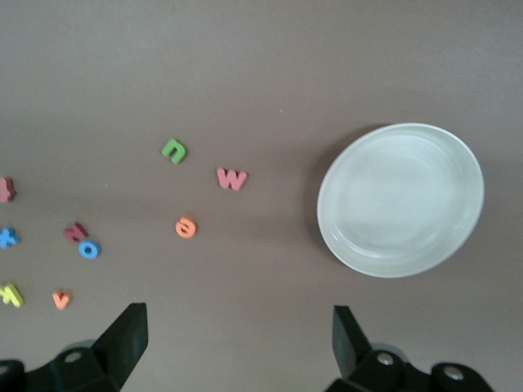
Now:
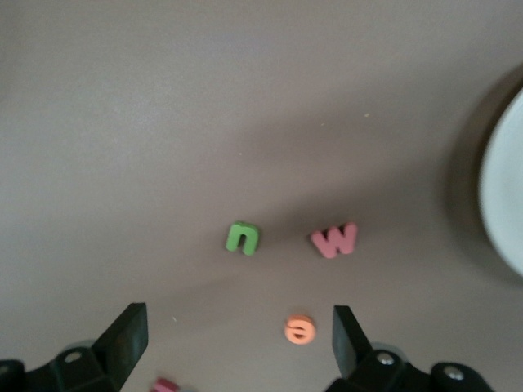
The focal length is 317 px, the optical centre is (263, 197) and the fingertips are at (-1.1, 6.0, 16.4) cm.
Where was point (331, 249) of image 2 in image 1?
[226, 182]
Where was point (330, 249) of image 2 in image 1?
[225, 182]
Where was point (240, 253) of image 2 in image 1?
[169, 159]
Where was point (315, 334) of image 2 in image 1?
[194, 233]
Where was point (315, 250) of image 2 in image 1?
[216, 178]
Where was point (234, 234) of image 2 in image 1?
[170, 145]
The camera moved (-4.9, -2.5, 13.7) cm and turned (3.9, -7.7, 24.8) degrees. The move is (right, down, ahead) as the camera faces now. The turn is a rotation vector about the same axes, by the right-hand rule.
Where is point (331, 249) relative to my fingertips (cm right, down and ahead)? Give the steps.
In image 1: (226, 182)
Lens distortion: small
With the camera's turn undone = (226, 182) rotated by (-3.9, 7.7, -24.8) degrees = (269, 211)
Shift in x = 269 - 331 = -62 px
Pixels from centre = 269 - 263 = 6 px
Depth = (focal length * move right - pixels from centre * move ahead) / shift = (317 * (-4.9) - 6 * 13.7) / (-62) = (-1553.3 - 82.2) / (-62) = -1635.5 / (-62) = 26.4 cm
Right of the camera = (x - centre x) * depth / focal length = (331 - 263) * 26.4 / 317 = 5.7 cm
Down from the camera = (y - centre y) * depth / focal length = (249 - 197) * 26.4 / 317 = 4.3 cm
Offset = (right, down, depth) - fingertips = (5.7, 4.3, 26.4) - (-1.1, 6.0, 16.4) = (6.8, -1.7, 10.0) cm
If I closed now, would that point be between the fingertips? no
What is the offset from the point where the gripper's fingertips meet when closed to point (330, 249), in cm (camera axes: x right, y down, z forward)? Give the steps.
In image 1: (225, 182)
Lens distortion: small
With the camera's turn undone = (225, 182) rotated by (-3.9, 7.7, -24.8) degrees = (268, 211)
Shift in x = 268 - 330 = -62 px
Pixels from centre = 268 - 263 = 5 px
Depth = (focal length * move right - pixels from centre * move ahead) / shift = (317 * (-4.9) - 5 * 13.7) / (-62) = (-1553.3 - 68.5) / (-62) = -1621.8 / (-62) = 26.2 cm
Right of the camera = (x - centre x) * depth / focal length = (330 - 263) * 26.2 / 317 = 5.5 cm
Down from the camera = (y - centre y) * depth / focal length = (249 - 197) * 26.2 / 317 = 4.3 cm
Offset = (right, down, depth) - fingertips = (5.5, 4.3, 26.2) - (-1.1, 6.0, 16.4) = (6.6, -1.7, 9.8) cm
If I closed now, would that point be between the fingertips? no
